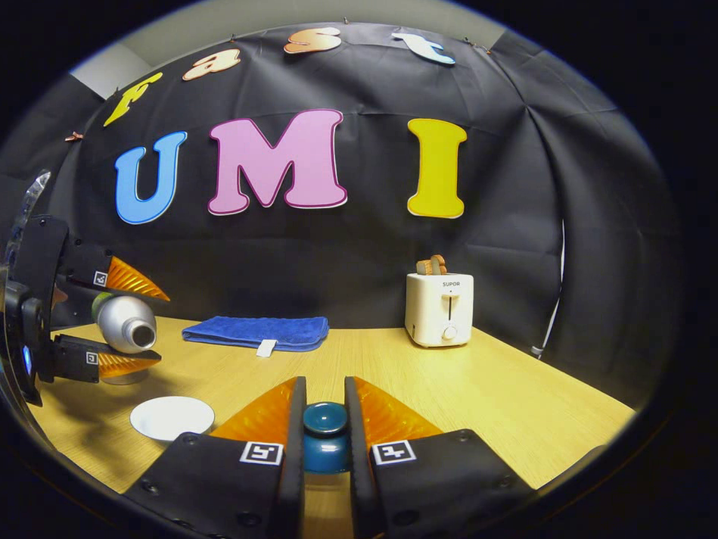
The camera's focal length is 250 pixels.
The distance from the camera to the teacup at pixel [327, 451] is 7.6 centimetres.
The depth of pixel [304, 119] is 54.4 centimetres.
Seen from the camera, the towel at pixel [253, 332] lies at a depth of 55.4 centimetres.
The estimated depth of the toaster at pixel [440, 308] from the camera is 47.7 centimetres.
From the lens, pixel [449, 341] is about 47.5 centimetres away.
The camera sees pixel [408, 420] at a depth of 8.7 centimetres.
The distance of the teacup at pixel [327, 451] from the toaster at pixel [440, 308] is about 44.0 centimetres.
